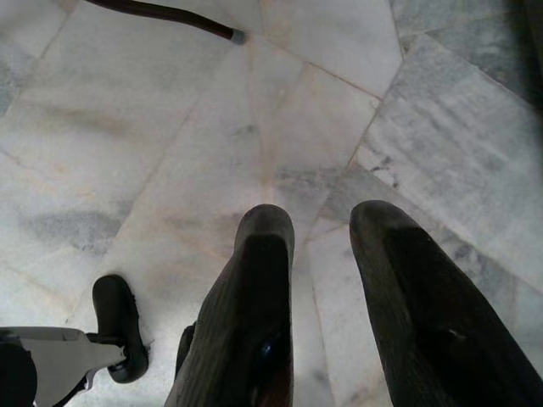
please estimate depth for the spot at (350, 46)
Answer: Roughly 26.0 inches.
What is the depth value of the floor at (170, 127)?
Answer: 25.8 inches or so.
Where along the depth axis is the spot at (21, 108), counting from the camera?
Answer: 26.3 inches.
